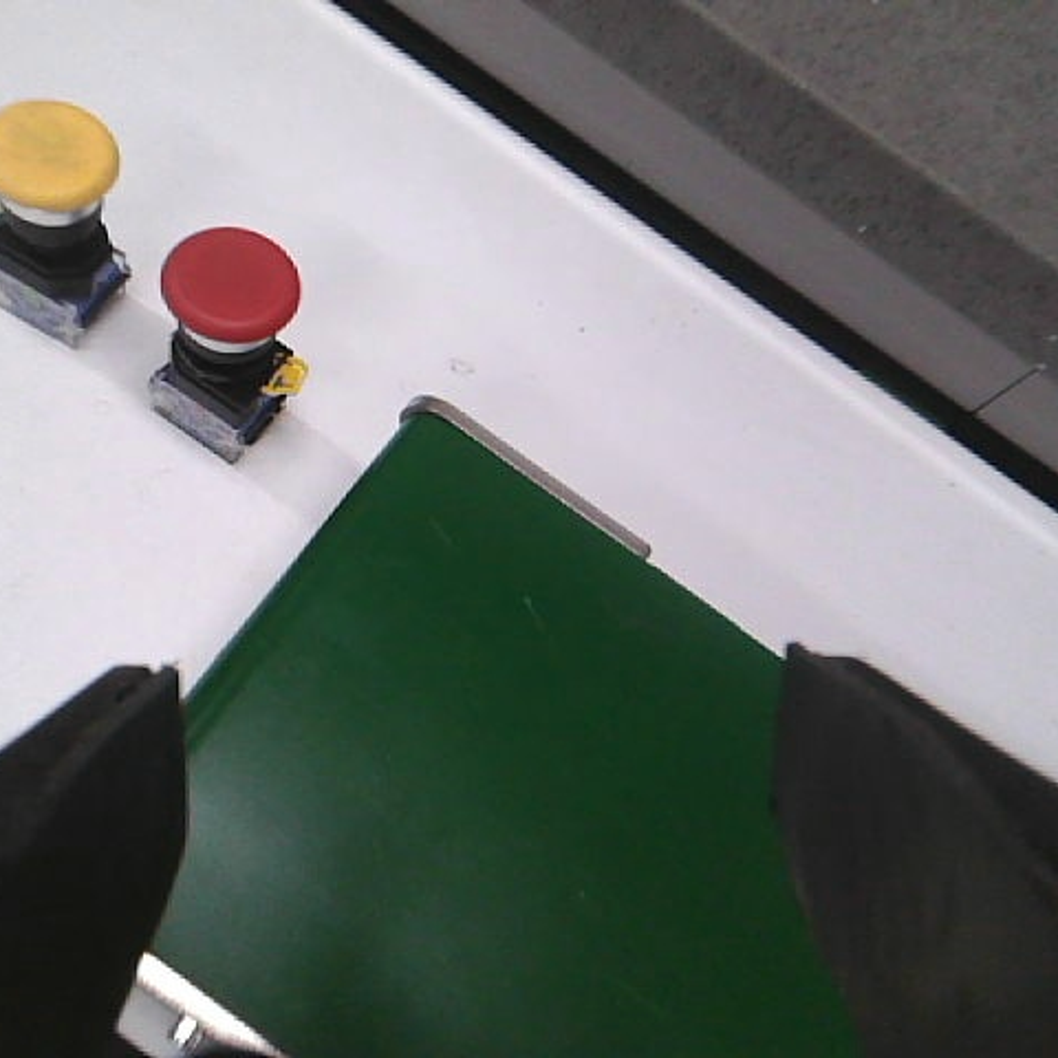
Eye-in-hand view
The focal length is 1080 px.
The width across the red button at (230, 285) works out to 3.7 cm.
